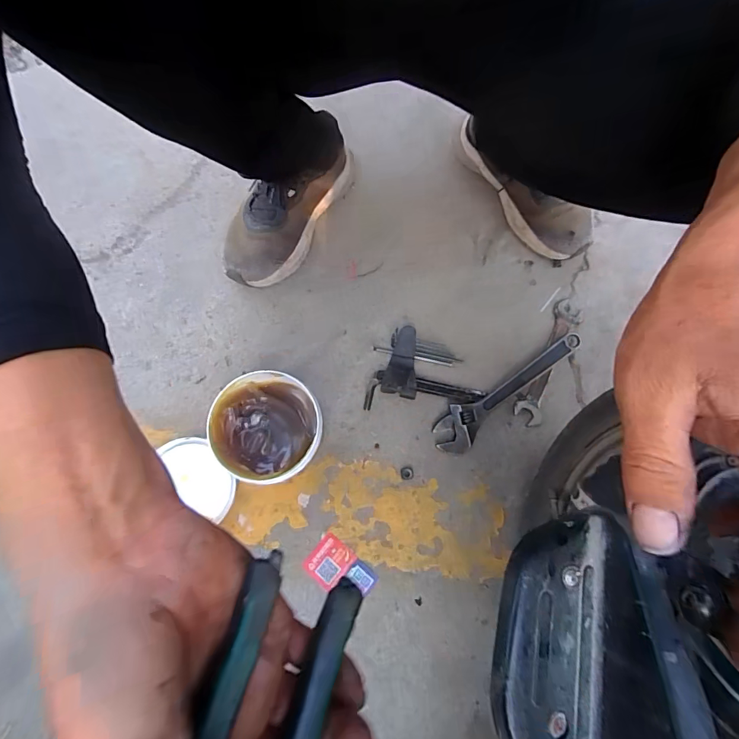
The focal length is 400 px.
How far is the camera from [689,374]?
14.7cm

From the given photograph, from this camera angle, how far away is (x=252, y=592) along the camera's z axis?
0.167 m

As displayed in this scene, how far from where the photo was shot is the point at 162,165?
0.661 meters

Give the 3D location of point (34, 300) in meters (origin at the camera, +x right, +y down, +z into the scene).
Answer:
(-0.166, -0.034, 0.198)

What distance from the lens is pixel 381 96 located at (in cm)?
67.1

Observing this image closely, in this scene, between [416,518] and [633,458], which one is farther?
[416,518]

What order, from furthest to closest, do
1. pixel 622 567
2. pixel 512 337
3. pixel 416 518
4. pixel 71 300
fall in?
1. pixel 512 337
2. pixel 416 518
3. pixel 622 567
4. pixel 71 300

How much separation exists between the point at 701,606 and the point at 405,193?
617 millimetres

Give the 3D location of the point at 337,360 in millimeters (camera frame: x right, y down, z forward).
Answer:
(-46, -12, 578)

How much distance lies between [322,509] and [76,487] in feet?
1.288

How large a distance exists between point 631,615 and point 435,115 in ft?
2.371

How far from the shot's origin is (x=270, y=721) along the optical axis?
171mm

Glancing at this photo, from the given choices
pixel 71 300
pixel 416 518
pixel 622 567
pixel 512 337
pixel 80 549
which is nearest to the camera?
pixel 80 549

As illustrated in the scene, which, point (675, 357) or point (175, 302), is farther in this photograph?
point (175, 302)

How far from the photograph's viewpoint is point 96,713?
11.9 cm

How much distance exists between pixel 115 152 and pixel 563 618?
85.5cm

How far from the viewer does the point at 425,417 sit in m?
0.554

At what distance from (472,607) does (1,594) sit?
1.920 ft

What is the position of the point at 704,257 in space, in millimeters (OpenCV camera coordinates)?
(138, -46, 165)

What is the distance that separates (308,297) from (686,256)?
1.614ft

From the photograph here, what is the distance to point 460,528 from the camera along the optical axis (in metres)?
0.516

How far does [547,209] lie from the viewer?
0.570m
